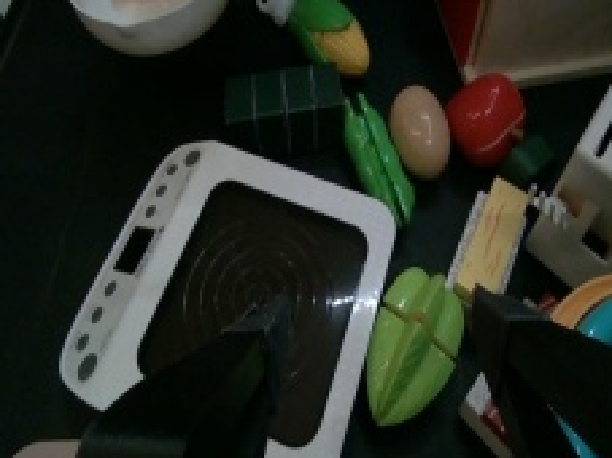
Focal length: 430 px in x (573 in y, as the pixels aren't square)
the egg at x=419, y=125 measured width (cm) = 4.0
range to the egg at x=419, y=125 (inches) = 12.8
